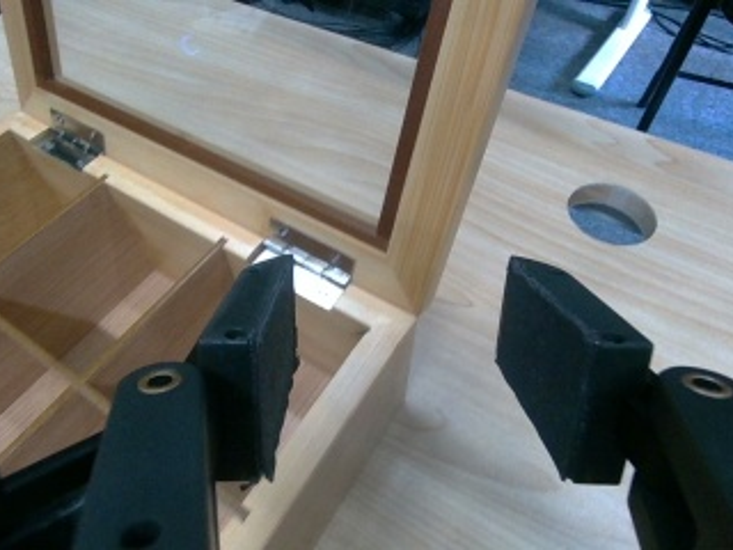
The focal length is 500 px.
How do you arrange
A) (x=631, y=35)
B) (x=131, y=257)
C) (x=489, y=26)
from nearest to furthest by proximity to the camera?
(x=489, y=26), (x=131, y=257), (x=631, y=35)

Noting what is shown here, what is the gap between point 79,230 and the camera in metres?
0.211

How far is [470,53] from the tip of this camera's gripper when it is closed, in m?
0.070

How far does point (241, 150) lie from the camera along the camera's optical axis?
19.5 cm

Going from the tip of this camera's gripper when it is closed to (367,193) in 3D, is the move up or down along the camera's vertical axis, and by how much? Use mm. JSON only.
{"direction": "up", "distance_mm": 35}

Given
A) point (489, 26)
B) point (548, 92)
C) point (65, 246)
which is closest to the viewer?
point (489, 26)

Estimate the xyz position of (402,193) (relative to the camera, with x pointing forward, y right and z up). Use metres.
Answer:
(0.158, 0.011, 0.026)

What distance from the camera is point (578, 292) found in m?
0.085

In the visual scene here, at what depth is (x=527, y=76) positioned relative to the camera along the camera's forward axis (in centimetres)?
141.5

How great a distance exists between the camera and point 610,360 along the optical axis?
0.233 feet

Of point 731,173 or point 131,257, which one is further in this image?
point 731,173

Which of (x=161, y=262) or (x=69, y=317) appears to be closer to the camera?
(x=69, y=317)

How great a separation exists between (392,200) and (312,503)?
10.0 cm

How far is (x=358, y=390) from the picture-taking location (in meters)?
0.154

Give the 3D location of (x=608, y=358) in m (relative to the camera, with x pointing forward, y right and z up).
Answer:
(0.071, 0.034, -0.012)

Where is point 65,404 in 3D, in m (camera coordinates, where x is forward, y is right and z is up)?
(0.154, -0.096, -0.041)

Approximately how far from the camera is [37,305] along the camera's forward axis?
0.210 m

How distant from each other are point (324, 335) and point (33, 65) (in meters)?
0.186

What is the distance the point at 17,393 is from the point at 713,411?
0.851 feet

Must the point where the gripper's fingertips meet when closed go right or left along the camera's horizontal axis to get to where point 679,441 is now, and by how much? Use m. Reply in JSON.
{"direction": "right", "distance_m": 0.032}

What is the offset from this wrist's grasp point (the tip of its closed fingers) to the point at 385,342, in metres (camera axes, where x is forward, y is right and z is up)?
(0.052, 0.001, -0.016)

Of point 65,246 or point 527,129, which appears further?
point 527,129

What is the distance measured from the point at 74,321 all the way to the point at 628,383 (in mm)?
239

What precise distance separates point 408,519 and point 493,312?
4.27 inches

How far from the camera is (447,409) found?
0.743 ft

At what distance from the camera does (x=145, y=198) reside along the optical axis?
204 mm

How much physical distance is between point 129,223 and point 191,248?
1.72 inches
